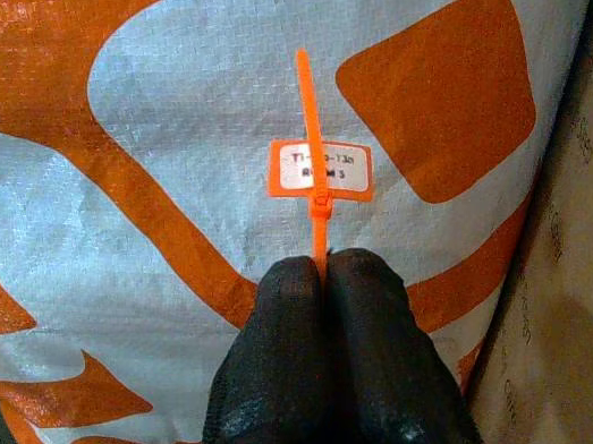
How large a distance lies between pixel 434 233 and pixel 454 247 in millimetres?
14

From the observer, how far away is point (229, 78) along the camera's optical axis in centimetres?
12.7

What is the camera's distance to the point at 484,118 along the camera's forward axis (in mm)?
152

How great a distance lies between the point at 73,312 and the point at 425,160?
0.14 m

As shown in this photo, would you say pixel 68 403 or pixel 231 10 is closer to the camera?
pixel 231 10

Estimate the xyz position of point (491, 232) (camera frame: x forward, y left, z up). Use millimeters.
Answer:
(184, -77, -4)

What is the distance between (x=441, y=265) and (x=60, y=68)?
0.15m

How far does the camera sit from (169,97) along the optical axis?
0.13m

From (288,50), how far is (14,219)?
0.371ft

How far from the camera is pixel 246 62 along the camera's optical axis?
12.5 centimetres

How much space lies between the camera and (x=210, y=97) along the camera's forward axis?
130 millimetres

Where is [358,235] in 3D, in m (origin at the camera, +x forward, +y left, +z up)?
(0.167, -0.022, -0.005)

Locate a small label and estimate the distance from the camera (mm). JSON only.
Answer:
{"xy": [346, 169], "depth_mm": 130}

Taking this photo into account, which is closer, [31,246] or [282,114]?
[282,114]

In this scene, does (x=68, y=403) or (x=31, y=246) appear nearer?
(x=31, y=246)

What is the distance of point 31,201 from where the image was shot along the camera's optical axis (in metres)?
0.15

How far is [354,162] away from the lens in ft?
0.44

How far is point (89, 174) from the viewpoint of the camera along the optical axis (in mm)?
151
